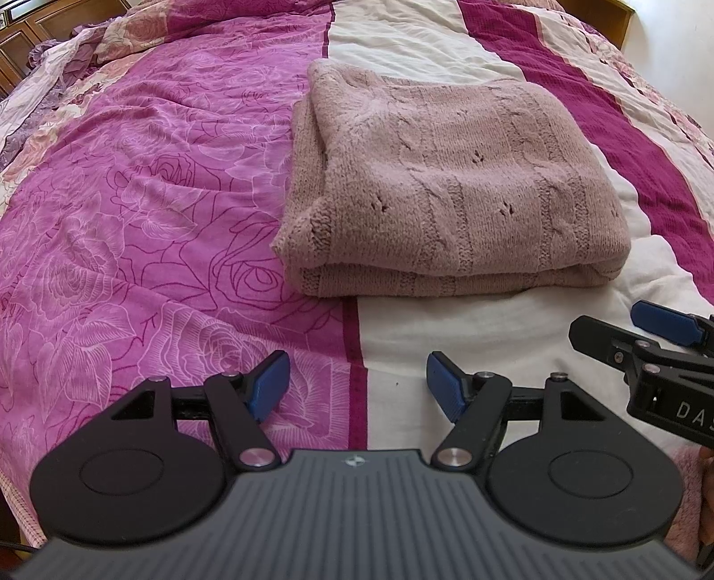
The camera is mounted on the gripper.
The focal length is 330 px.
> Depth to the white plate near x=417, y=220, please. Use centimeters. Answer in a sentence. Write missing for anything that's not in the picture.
missing
> Any bedspread in view? (yes/no)
Yes
> I'd like the distance from the camera to the point at x=552, y=113. Use centimeters. Answer in a sentence.
The point at x=552, y=113 has a depth from the camera of 17.9 centimetres.
> distance from camera to the point at x=551, y=260 (centimeters)? Answer in a sentence.
The distance from the camera to the point at x=551, y=260 is 16.0 centimetres.
